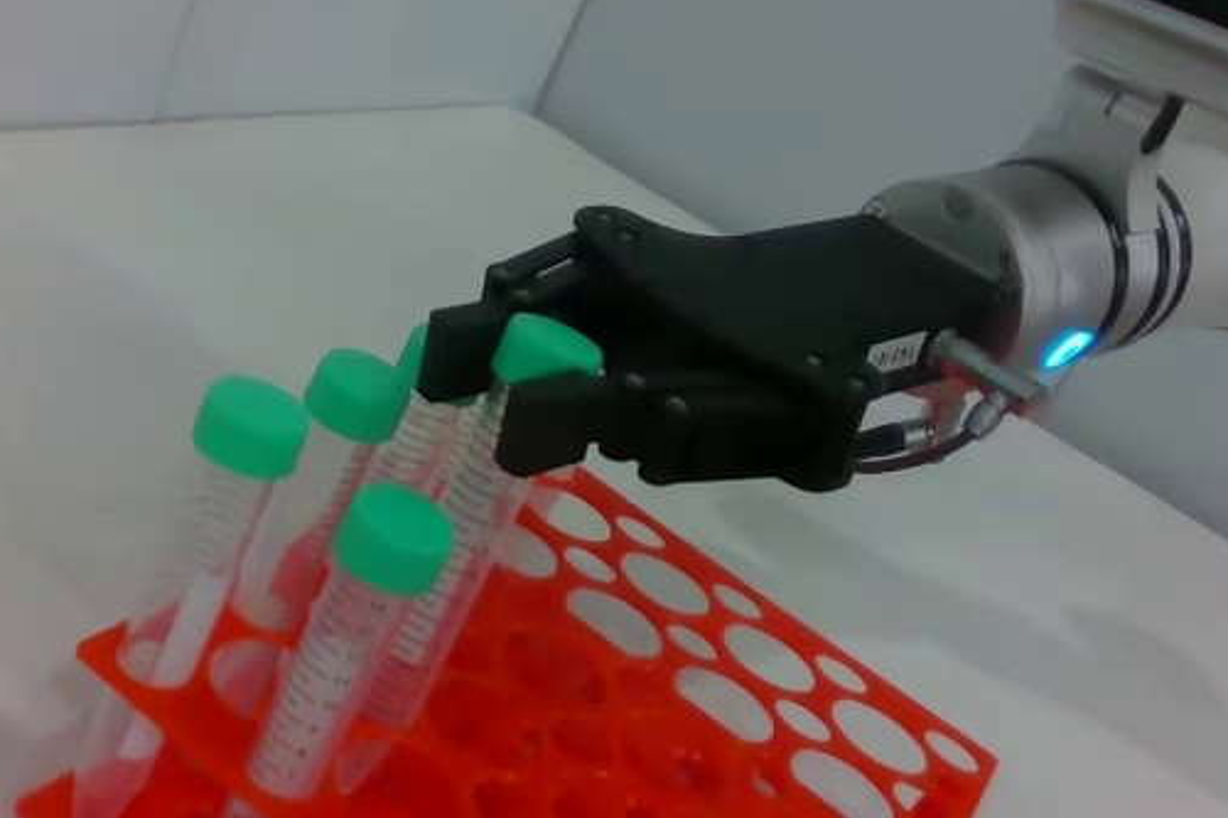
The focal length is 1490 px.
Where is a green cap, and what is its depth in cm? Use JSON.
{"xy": [396, 534], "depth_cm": 27.5}
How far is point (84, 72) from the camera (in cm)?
65.9
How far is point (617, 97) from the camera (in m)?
1.033
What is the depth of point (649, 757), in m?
0.370
